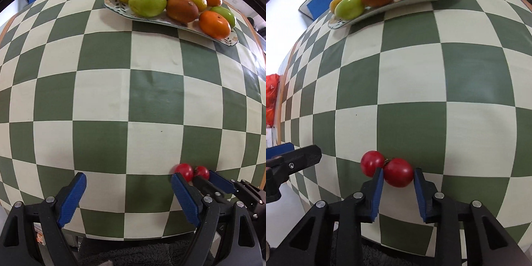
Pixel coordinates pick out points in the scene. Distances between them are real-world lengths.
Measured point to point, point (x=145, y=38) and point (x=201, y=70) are 0.10 m apart.
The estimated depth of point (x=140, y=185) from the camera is 0.18 m.
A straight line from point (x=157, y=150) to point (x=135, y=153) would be 0.03 m long.
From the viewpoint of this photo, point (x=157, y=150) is 0.17 m away.
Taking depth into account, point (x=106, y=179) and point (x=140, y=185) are 0.05 m apart.
